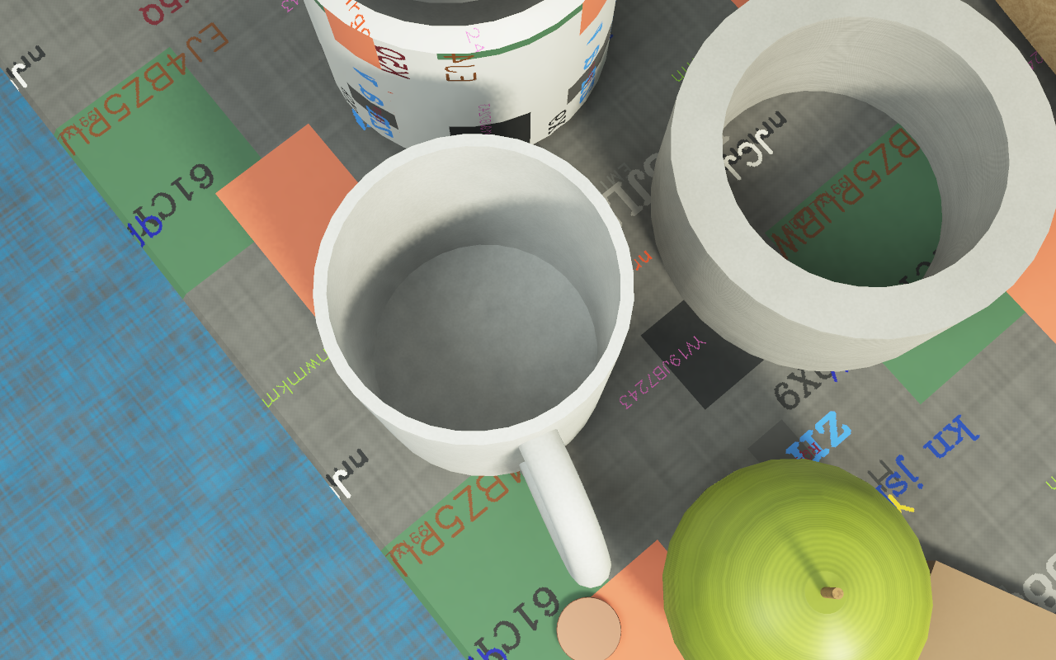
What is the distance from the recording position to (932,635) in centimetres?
30.6

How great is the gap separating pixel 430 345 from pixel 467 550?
2.38 inches

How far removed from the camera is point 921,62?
1.027 feet

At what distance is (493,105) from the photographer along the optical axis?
299 millimetres

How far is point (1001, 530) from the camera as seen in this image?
320 mm

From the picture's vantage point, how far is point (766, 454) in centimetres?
32.4

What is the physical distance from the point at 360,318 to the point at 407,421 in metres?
0.063

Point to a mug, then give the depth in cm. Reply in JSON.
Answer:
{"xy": [482, 315], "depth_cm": 32.8}

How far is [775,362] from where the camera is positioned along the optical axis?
32.9cm

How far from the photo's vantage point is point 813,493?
268 mm

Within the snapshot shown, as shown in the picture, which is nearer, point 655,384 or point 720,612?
point 720,612

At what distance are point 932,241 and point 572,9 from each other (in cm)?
14.1

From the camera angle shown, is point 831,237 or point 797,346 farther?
point 831,237

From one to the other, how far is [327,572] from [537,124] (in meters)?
0.765

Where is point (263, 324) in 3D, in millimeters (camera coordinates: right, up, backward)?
(-79, 2, -332)

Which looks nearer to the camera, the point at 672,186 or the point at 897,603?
the point at 897,603

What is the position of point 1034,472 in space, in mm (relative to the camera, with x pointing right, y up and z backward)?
(148, -42, -323)

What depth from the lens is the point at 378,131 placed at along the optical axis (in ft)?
1.106
